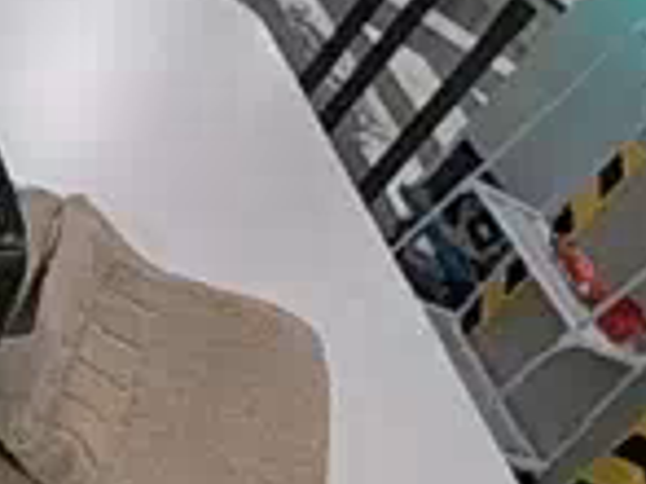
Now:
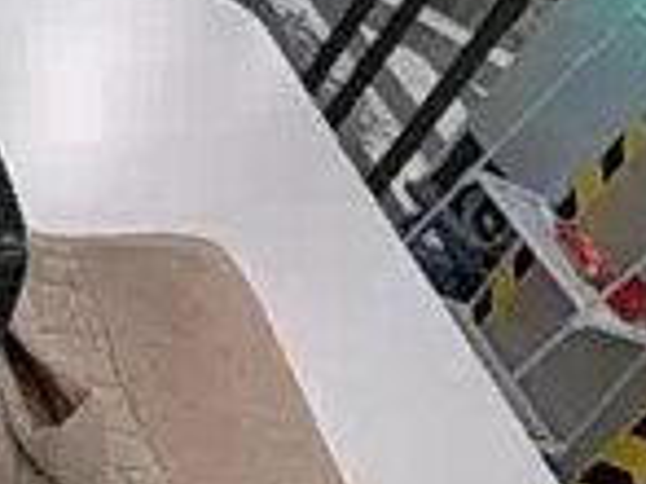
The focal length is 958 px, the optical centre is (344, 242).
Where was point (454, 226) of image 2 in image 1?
[448, 233]
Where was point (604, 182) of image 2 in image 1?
[599, 198]
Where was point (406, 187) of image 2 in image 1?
[400, 190]
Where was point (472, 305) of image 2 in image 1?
[461, 314]
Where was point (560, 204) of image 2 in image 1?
[556, 219]
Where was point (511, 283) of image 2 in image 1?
[503, 294]
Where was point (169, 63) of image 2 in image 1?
[166, 61]
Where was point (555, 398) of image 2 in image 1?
[540, 413]
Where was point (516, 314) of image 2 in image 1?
[505, 326]
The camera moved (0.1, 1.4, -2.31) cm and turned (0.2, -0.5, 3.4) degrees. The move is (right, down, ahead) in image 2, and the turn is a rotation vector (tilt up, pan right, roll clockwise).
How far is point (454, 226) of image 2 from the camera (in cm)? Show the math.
In image 1: (448, 233)
Lens distortion: small
With the camera's turn undone = (448, 233) rotated by (-0.2, 0.5, -3.4) degrees = (456, 230)
Disparity in y = 230 - 226 = 4 px, too small to triangulate
Depth by eye ≈ 293.7 cm
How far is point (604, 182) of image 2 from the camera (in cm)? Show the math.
In image 1: (599, 198)
Lens distortion: small
With the camera's turn undone = (599, 198) rotated by (-0.2, 0.5, -3.4) degrees = (605, 186)
Disparity in y = 186 - 182 = 4 px, too small to triangulate
Depth by eye ≈ 257.4 cm
